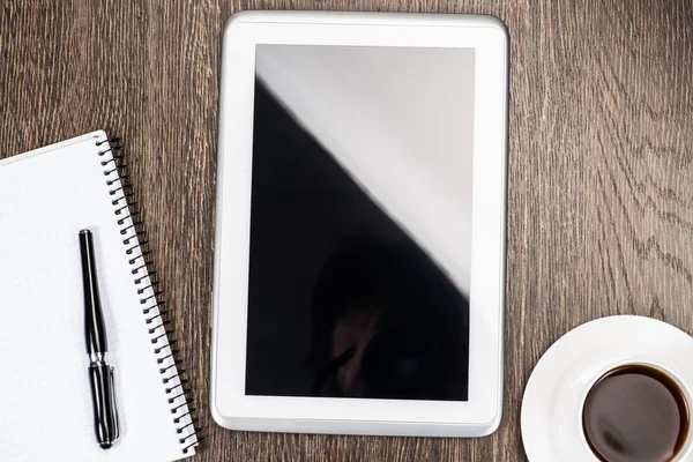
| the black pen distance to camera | 24.3 inches. |
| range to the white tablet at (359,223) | 24.6 inches. |
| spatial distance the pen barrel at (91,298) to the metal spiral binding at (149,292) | 1.4 inches. |
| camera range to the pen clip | 24.4 inches. |
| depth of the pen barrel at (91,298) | 24.5 inches. |
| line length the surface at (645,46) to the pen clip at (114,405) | 15.7 inches. |
